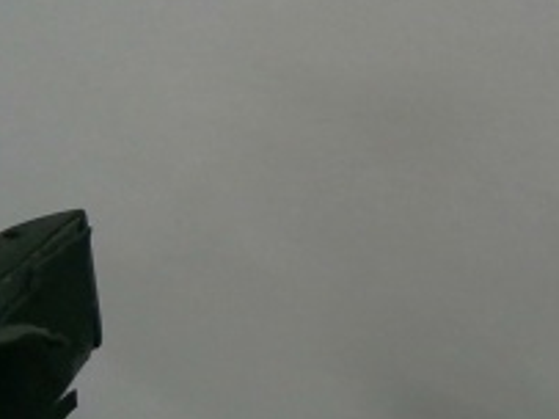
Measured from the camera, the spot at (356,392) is 15.3 centimeters away.
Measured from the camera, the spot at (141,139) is 19.9 centimeters away.
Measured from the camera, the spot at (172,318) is 16.9 centimeters away.
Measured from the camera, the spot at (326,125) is 19.3 centimeters away.
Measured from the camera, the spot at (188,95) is 20.6 centimeters away.
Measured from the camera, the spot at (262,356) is 16.1 centimeters away.
